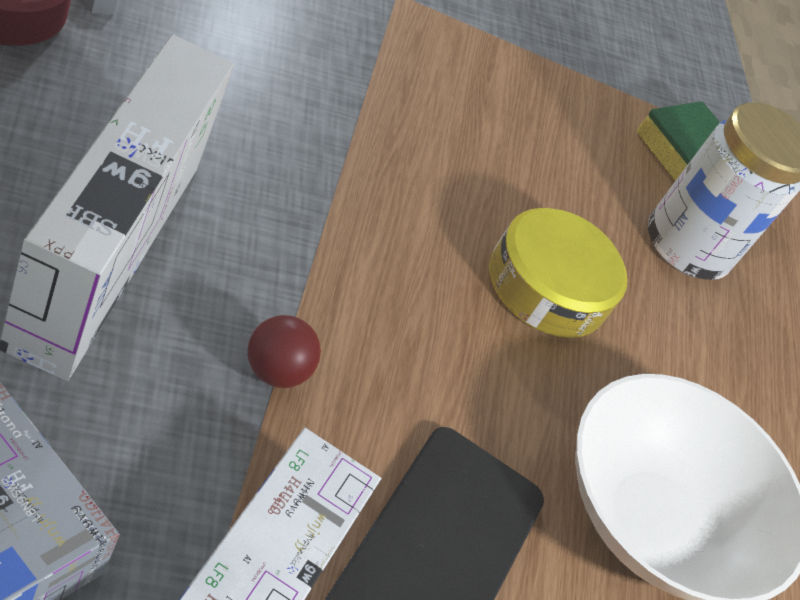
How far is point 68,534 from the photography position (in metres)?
0.57

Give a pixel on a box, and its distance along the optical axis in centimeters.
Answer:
(112, 209), 63.1 centimeters

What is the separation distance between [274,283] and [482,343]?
133 mm

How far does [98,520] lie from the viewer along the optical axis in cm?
58.1

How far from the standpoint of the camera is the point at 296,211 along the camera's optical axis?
31.68 inches

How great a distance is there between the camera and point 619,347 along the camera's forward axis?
83.4cm

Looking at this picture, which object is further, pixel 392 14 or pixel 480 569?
pixel 392 14

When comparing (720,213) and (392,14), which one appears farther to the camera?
(392,14)

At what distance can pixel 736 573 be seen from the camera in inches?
28.84

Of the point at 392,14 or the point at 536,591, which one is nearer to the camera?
the point at 536,591

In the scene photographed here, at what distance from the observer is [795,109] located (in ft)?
7.50

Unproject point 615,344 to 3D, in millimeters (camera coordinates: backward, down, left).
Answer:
(-834, 29, -139)

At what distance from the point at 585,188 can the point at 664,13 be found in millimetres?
272

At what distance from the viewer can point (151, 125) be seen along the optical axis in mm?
676

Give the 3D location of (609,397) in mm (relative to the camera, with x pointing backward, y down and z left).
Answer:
(-749, 56, -121)

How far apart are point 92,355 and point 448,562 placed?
0.22 m

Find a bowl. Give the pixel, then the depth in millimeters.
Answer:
(688,490), 772 millimeters

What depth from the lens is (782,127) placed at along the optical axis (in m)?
0.85

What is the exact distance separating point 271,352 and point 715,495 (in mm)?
285
